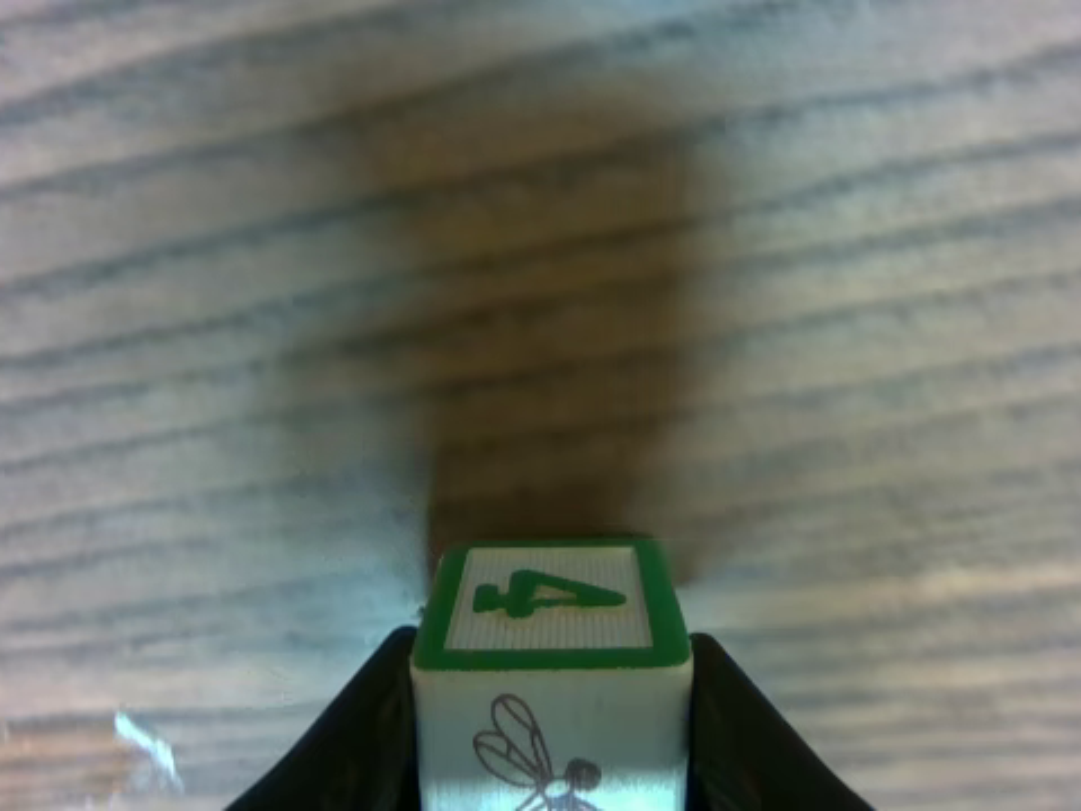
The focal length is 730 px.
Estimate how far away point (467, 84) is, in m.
0.083
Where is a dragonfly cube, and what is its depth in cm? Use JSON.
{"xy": [552, 645], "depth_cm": 7.8}
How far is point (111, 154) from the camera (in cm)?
8.4
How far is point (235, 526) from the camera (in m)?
0.101
